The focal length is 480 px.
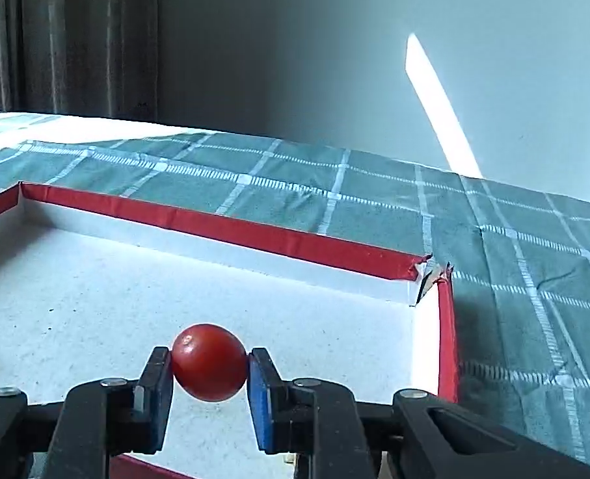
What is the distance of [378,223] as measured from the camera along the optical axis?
434 millimetres

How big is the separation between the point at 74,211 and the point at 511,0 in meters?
0.958

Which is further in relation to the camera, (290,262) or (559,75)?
(559,75)

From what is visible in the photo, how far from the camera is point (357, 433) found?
0.077 m

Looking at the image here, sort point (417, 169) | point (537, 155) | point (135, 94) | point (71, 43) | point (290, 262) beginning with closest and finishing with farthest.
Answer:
point (290, 262) → point (417, 169) → point (537, 155) → point (71, 43) → point (135, 94)

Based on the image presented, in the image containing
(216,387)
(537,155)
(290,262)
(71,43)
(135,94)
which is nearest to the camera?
(216,387)

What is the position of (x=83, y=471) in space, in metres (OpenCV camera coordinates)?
(-0.029, 0.033, 0.059)

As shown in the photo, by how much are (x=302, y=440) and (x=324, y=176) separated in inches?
17.80

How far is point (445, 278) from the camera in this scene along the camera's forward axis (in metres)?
0.296

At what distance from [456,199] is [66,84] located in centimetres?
90.1

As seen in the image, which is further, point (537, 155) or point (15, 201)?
point (537, 155)

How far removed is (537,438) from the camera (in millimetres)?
225

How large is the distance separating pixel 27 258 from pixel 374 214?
30.2 cm

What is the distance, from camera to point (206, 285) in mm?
311

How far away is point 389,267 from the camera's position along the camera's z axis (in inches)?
12.50

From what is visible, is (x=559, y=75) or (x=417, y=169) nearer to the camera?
(x=417, y=169)

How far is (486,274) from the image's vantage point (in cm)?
37.9

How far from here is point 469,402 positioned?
24.8 centimetres

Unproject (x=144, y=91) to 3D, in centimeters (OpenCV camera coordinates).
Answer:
(-42.2, -42.9, 130.7)

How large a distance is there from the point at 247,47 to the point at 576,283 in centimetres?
102.1

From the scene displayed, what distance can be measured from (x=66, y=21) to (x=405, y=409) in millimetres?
1241

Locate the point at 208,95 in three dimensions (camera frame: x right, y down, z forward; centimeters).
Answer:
(-22.8, -39.5, 127.6)

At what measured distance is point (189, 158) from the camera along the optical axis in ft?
1.755
